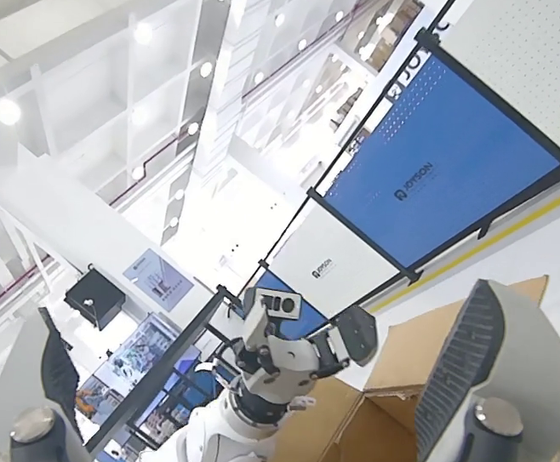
### Please identify which of pixel (407, 179) and the box at (387, 448) is nearest the camera. Tell me briefly.
The box at (387, 448) is the nearer one.

### Compute the depth of pixel (551, 191) in camera coordinates. Tell me briefly.
I'd estimate 2.50 m.

### distance pixel (80, 296) and the box at (387, 448)
Tell me briefly.
I get 3.48 m.

### Distance of pixel (441, 181) from the lens? Tell me briefly.
Maybe 2.81 m.

### Which has more distance from the camera: pixel (506, 321) or pixel (457, 293)? Tell me briefly.
Pixel (457, 293) is the farther one.

